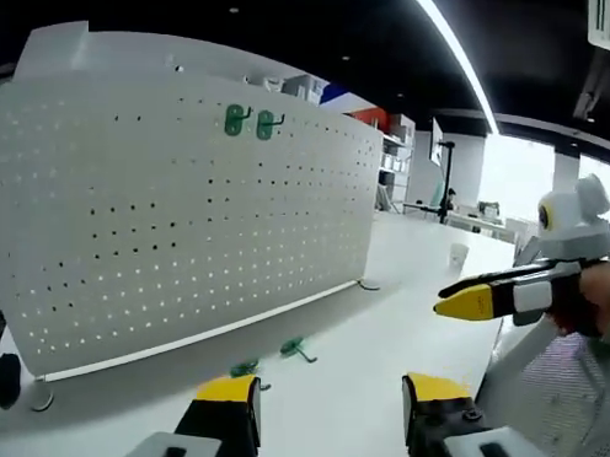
> i need the depth for the white pegboard mounting plate at (x=177, y=214)
No need to be exact.
About 12 inches from the camera.
> What's farther from the viewpoint: the point at (x=485, y=209) or the point at (x=311, y=364)?
Probably the point at (x=485, y=209).
> What distance is the point at (x=442, y=369) from the camera at? No need to be exact.
I'd estimate 12 inches.
> Of the point at (x=203, y=351) and the point at (x=455, y=430), which one is farther from the camera?
The point at (x=203, y=351) is farther.
> For the point at (x=426, y=146) and the point at (x=506, y=71), whose distance to the camera is larger?
The point at (x=426, y=146) is further.
> In three-dimensional space, how far apart are the white pegboard mounting plate at (x=177, y=214) and the point at (x=506, y=71)? No need to be exact.
roughly 157 inches
> Let me check the distance from the point at (x=442, y=369) to the point at (x=485, y=209). No need to be exact.
Roughly 155 inches.
